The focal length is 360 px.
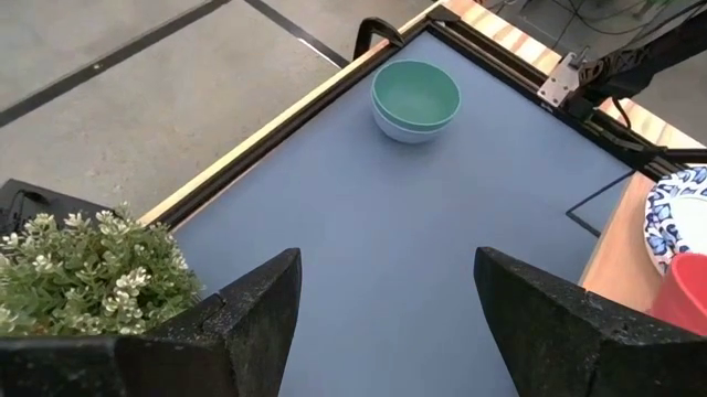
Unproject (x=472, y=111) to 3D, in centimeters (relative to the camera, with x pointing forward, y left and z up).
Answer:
(74.2, -23.9, 18.8)

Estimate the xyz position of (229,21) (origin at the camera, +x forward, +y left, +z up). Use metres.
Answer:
(2.054, 0.740, 1.048)

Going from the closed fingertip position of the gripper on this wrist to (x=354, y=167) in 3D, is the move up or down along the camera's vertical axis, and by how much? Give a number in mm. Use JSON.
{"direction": "up", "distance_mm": 82}

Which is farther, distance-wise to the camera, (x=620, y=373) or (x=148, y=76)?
(x=148, y=76)

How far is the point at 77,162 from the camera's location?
1.510m

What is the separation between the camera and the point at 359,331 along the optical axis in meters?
0.511

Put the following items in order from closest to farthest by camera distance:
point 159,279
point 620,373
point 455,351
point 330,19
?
point 620,373 < point 159,279 < point 455,351 < point 330,19

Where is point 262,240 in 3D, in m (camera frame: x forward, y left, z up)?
(0.552, 0.146, -0.060)

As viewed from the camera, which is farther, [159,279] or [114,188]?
[114,188]

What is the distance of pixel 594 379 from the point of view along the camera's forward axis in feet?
0.198

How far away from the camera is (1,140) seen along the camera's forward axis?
150.9 cm

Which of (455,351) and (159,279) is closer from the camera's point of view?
(159,279)

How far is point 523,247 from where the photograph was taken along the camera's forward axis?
60.9 centimetres

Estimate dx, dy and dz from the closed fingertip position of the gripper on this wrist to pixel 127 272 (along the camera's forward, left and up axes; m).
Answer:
(0.191, 0.204, -0.041)

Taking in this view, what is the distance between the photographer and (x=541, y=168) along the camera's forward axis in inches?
27.41

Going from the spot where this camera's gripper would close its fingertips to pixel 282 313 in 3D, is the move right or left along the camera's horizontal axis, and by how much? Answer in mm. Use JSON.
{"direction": "left", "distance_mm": 28}

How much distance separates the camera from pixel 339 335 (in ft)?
1.653

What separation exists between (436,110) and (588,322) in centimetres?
62.5

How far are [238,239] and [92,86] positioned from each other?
1.707 metres

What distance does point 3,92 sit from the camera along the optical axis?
161.8 cm

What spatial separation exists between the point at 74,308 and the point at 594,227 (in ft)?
2.463

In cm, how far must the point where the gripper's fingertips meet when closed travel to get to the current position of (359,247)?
46.3

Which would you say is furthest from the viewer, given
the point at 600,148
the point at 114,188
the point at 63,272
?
the point at 114,188

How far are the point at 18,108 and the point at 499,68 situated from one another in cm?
200.9

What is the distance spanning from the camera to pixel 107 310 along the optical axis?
27.4cm

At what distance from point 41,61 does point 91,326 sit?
2.129 meters

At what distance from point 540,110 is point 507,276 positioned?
2.636ft
